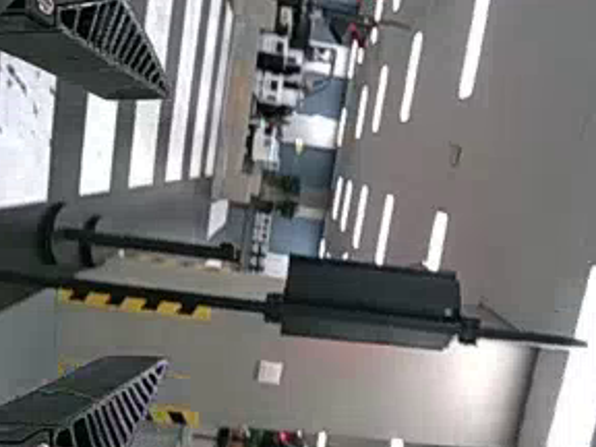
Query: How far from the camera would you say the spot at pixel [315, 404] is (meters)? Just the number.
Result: 2.539
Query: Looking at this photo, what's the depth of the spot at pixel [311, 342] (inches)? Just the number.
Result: 98.4
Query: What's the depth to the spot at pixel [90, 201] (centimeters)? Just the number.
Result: 270.6
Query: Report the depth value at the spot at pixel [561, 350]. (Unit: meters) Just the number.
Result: 2.314
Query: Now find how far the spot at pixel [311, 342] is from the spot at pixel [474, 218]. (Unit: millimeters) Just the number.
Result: 2033
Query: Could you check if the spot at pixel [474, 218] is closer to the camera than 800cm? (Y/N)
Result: Y
